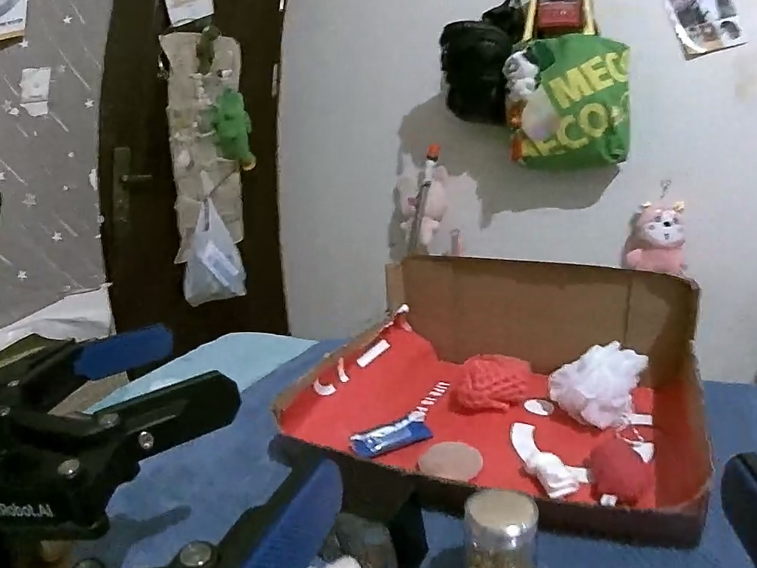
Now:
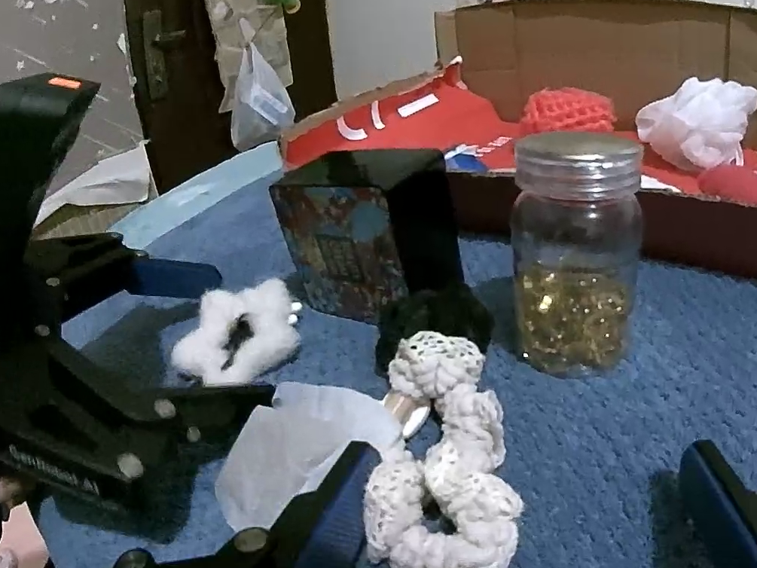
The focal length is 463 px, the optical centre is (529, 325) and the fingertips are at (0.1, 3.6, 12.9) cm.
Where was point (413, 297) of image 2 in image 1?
out of view
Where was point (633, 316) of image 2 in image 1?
out of view
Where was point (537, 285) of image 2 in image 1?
out of view
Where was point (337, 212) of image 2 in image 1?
[355, 528]
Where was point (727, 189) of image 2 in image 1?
[608, 470]
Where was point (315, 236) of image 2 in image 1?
[335, 533]
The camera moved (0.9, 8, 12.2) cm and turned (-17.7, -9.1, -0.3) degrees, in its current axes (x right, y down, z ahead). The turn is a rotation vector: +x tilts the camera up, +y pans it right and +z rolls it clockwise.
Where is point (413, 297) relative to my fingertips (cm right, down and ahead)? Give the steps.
In image 1: out of view, so can't triangulate
Estimated depth ~ 15.7 cm
Right of the camera = (x - centre x) * depth / focal length = (413 - 529) * 15.7 / 463 = -3.9 cm
Down from the camera = (y - centre y) * depth / focal length = (297 - 325) * 15.7 / 463 = -0.9 cm
Offset = (right, down, depth) - fingertips = (-3.9, -0.9, 15.7) - (0.1, 3.6, 12.9) = (-4.0, -4.5, 2.8) cm
Would closing now pinch that exact spot? no
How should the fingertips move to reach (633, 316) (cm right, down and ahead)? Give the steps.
In image 1: out of view, so can't triangulate
Estimated depth ~ 18.7 cm
Right of the camera = (x - centre x) * depth / focal length = (633 - 529) * 18.7 / 463 = 4.2 cm
Down from the camera = (y - centre y) * depth / focal length = (316 - 325) * 18.7 / 463 = -0.4 cm
Offset = (right, down, depth) - fingertips = (4.2, -0.4, 18.7) - (0.1, 3.6, 12.9) = (4.1, -4.0, 5.8) cm
Would closing now pinch that exact spot? no
